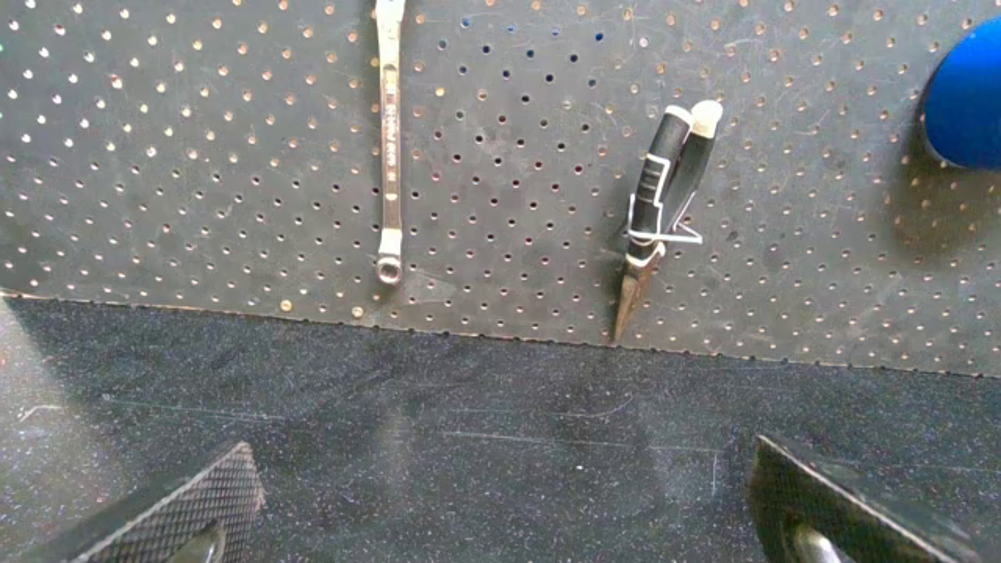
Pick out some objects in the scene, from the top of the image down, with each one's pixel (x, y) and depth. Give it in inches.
1. black metal pegboard: [207, 155]; 12.8 in
2. black handled pliers: [676, 160]; 11.9 in
3. metal combination wrench: [387, 271]; 14.1 in

